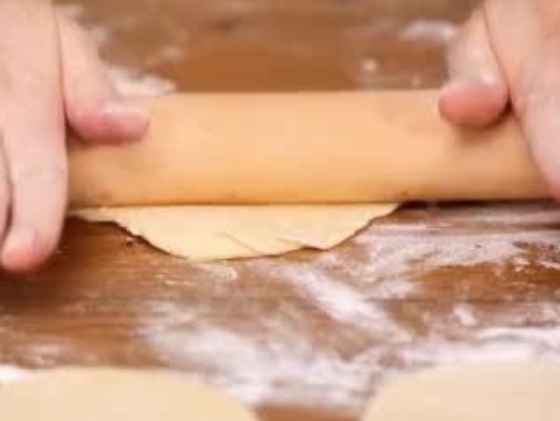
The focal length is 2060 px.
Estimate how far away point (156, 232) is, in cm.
66.1
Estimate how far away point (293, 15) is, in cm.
84.3
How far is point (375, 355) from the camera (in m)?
0.602
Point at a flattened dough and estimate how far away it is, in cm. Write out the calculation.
Pixel: (239, 229)
Edges: (72, 214), (396, 204)
Apparent size = sqrt((396 - 72)**2 + (214 - 204)**2) = 324 px
Real size ~ 10.5 cm
Distance = focal length * real size / apparent size = 2060 * 10.5 / 324 = 66.8 cm
